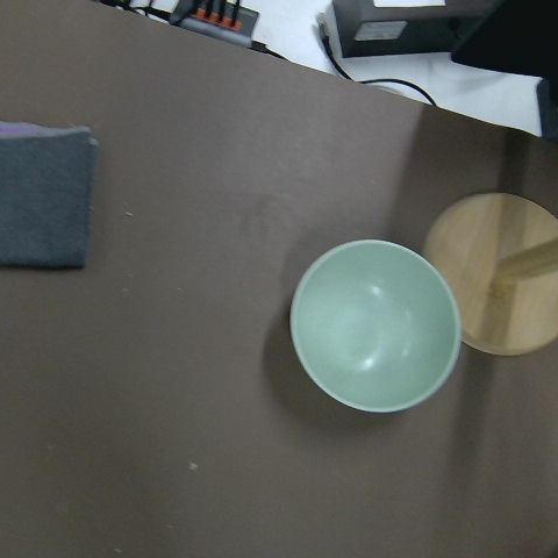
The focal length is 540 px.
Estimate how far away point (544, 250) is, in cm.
41.7
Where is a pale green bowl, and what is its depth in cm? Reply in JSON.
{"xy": [376, 314], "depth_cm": 46.3}
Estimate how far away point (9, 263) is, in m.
0.445
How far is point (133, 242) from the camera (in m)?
0.464
